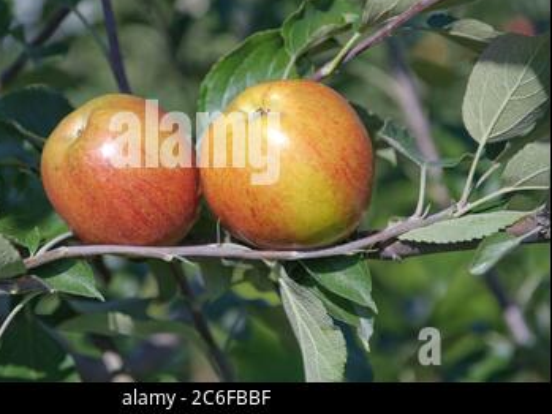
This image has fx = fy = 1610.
The actual distance between pixel (56, 163) and the green leaf at (128, 327) is close to 15.0 centimeters.
The brown branch at (225, 253) sits 66.3 centimeters from the camera.
Looking at the green leaf at (128, 327) and the ripe apple at (304, 168), the camera sits closer to the ripe apple.
The ripe apple at (304, 168) lies at a distance from the brown branch at (225, 253) of about 4.9 centimeters.
From the viewpoint of this photo, pixel (56, 163) is 67.6 centimeters away.
